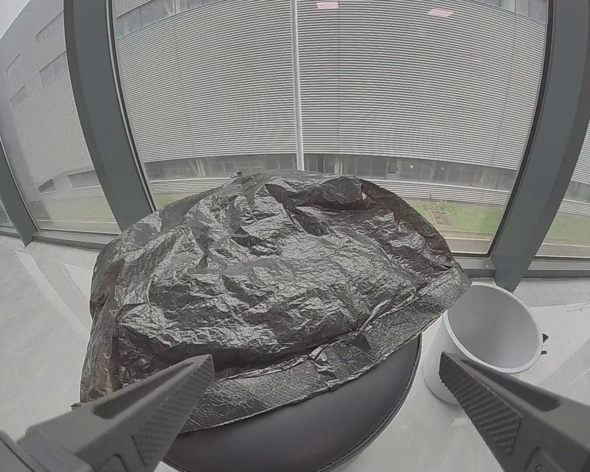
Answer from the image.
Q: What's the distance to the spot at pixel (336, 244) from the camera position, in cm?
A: 22.8 centimetres
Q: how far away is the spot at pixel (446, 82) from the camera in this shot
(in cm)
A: 50.0 centimetres
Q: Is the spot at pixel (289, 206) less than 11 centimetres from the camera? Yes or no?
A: no
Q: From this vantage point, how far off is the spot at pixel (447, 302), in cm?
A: 18.8 centimetres
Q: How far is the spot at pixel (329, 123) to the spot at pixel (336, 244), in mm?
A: 529 millimetres
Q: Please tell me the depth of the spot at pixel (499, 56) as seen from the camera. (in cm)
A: 41.5 centimetres
